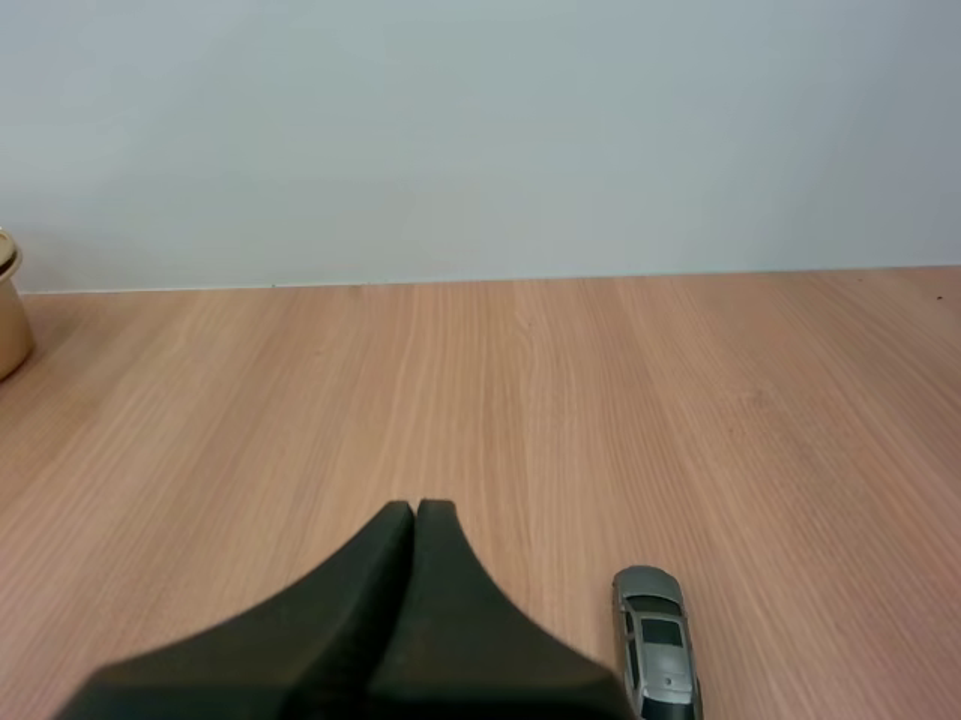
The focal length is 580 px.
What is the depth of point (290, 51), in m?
0.386
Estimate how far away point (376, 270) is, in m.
0.484
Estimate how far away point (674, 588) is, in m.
0.228
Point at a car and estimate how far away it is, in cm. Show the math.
Location: (662, 683)
Endpoints: (623, 650), (690, 639)
Apparent span = √((690 - 623)² + (650 - 639)²) = 68 px
Actual span ≈ 2.4 cm
Depth = focal length × actual span / apparent span = 580 × 2.4 / 68 = 20.5 cm
